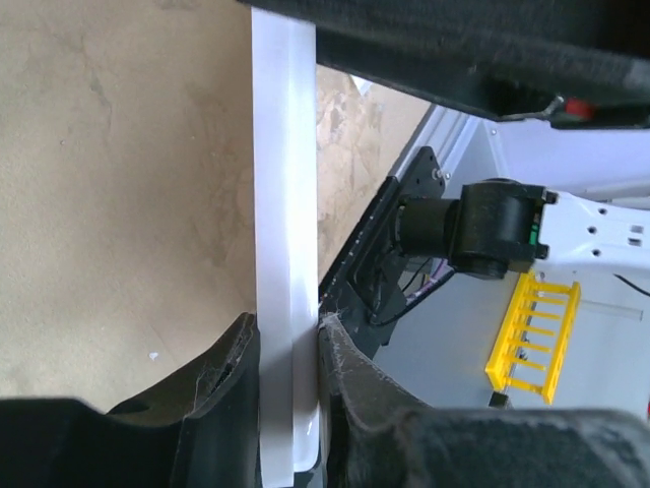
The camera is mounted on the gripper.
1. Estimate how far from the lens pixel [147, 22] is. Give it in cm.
25.4 centimetres
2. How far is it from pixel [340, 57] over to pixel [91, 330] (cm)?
20.5 centimetres
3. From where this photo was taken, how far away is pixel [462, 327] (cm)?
65.2 centimetres
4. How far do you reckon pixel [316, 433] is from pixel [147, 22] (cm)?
24.7 centimetres
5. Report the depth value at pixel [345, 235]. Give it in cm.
42.2 centimetres
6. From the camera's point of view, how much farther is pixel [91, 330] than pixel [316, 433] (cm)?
11.6 centimetres
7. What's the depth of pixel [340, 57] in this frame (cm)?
14.7 centimetres
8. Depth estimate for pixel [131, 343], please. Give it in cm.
26.6 centimetres
